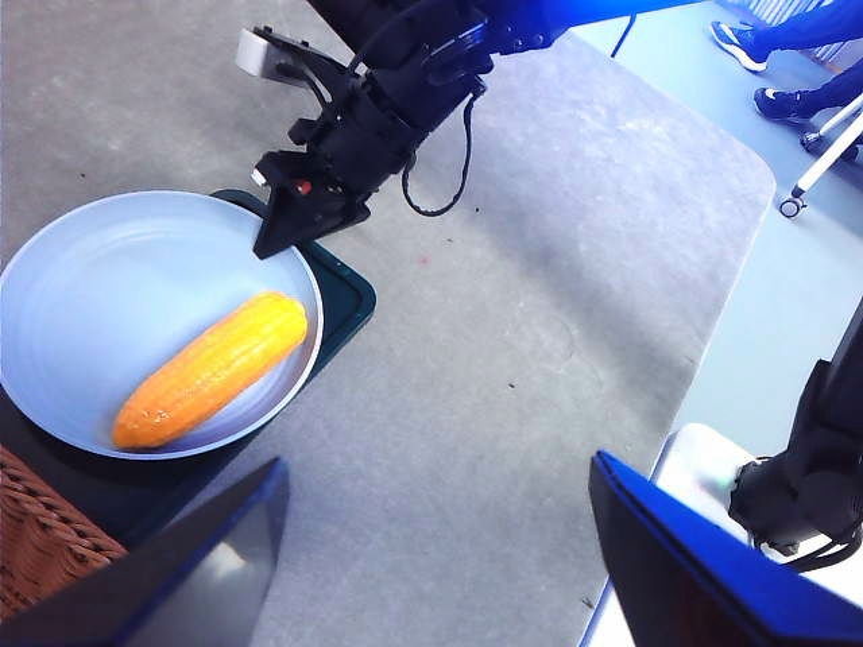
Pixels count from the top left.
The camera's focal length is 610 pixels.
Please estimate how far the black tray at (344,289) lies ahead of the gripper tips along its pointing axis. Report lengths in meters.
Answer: about 0.371 m
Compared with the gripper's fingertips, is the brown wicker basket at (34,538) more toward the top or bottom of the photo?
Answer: bottom
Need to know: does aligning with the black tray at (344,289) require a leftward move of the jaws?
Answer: yes
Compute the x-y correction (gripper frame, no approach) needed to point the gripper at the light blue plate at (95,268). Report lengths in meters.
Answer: left 0.251 m and down 0.047 m
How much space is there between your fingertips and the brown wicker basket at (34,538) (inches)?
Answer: about 11.1 in
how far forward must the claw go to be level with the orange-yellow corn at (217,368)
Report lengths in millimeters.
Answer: about 251 mm
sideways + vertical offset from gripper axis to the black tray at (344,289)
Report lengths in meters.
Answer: left 0.080 m and down 0.076 m
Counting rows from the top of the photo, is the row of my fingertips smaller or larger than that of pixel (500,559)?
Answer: smaller
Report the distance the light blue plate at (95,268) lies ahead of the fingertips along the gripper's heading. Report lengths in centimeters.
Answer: about 32.6 cm
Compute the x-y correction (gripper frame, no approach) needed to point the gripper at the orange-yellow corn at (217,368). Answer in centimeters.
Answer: left 14.4 cm and down 9.3 cm
